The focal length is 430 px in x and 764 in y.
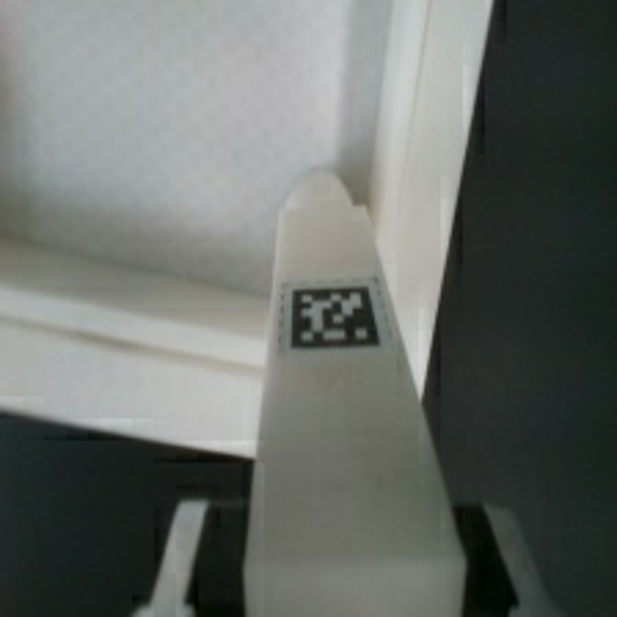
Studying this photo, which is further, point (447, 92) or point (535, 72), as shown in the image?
point (535, 72)

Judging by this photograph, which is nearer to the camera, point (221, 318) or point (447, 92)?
point (447, 92)

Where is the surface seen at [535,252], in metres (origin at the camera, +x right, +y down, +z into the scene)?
(0.102, -0.013, 0.200)

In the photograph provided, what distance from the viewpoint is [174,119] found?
0.177 metres

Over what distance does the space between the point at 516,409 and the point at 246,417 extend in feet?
0.442

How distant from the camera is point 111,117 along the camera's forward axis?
0.576 ft

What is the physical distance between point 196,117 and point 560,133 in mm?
155

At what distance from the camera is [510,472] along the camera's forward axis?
226 millimetres

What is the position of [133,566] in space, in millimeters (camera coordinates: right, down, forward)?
(-92, 76, 225)

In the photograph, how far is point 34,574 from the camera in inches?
8.75

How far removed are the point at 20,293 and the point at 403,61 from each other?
0.148 meters

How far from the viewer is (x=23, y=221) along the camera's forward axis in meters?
0.182

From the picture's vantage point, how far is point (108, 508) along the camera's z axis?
0.216m

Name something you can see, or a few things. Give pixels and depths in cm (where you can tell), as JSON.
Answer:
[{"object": "held leg", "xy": [345, 414]}, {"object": "white tabletop", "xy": [139, 139], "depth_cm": 17.8}]

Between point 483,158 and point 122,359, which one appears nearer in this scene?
point 122,359

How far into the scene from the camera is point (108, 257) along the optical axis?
0.614 ft

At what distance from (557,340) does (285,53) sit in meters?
0.150

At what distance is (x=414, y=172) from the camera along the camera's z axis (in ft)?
0.523
